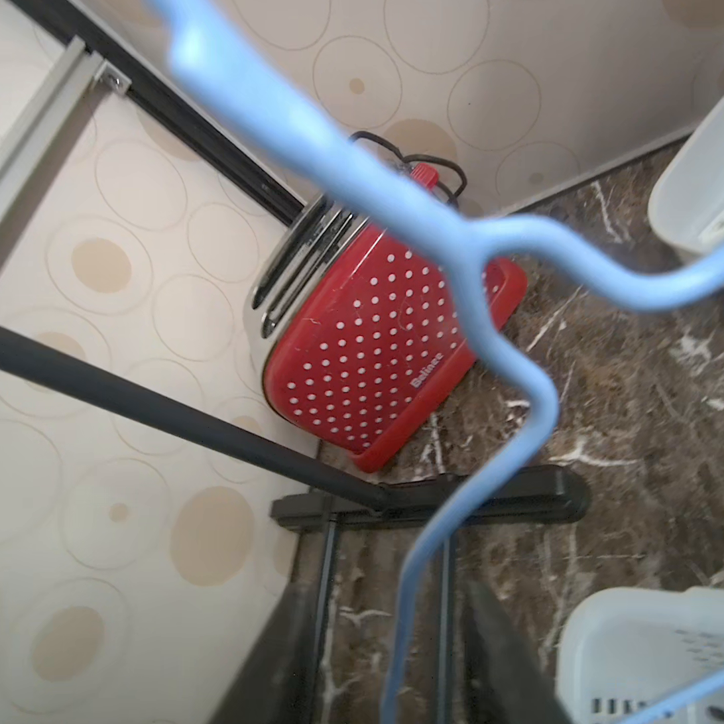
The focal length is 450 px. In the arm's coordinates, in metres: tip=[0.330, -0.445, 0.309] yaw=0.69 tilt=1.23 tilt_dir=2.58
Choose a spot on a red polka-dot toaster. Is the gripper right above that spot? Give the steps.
Red polka-dot toaster: pixel (356, 339)
Spot straight below the gripper: (689, 665)
Error right in the picture ≈ -0.169 m
Error up in the picture ≈ 0.242 m
Picture right, in the arm's axes = (cos(yaw), sin(yaw)) = (cos(0.69), sin(0.69)) = (0.771, 0.637)
Picture up, in the arm's axes = (-sin(yaw), cos(yaw)) = (-0.637, 0.771)
Move = error right · picture right + error up · picture up = -0.169 · (0.771, 0.637) + 0.242 · (-0.637, 0.771) = (-0.284, 0.079) m
Target = tip + move = (0.330, -0.445) + (-0.284, 0.079) = (0.046, -0.366) m
Distance to move = √((-0.284)² + 0.079²) = 0.295 m
Lined up (within 0.02 m)? 0.295 ≥ 0.02, so no
